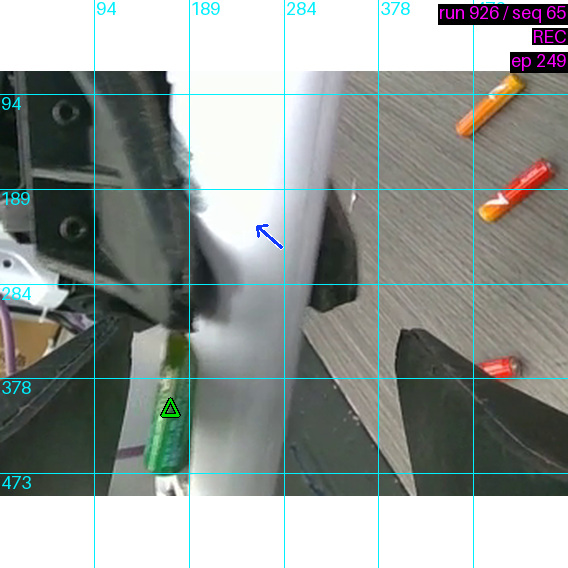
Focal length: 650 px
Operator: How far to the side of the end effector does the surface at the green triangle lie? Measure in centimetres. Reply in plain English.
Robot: Measured sideways from the fingers, the position of the surface at the green triangle is 2.1 centimeters left.
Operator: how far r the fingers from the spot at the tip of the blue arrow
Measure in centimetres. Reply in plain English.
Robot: Measured at the fingertips, my distance to the spot at the tip of the blue arrow is 4.6 centimeters.
